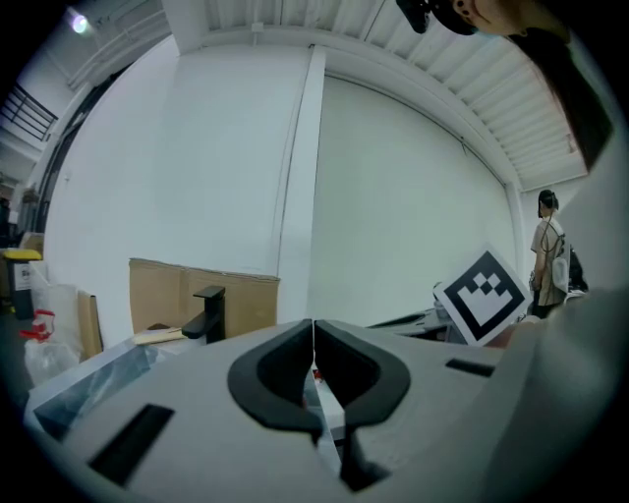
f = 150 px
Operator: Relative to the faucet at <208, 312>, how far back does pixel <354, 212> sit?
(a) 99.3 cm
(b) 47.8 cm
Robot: b
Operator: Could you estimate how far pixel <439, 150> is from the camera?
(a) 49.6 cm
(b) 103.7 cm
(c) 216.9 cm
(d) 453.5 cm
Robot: b
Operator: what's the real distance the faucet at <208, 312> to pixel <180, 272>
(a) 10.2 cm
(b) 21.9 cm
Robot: b
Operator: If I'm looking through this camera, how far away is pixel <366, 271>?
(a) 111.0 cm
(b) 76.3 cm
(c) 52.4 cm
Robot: b
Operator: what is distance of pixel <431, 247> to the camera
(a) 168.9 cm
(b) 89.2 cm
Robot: b
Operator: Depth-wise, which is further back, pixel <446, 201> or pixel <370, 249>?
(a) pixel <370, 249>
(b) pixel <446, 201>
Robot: b
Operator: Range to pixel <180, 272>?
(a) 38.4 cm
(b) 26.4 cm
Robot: a
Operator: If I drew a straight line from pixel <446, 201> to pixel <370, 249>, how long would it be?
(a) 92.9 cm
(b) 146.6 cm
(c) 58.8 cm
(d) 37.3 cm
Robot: a
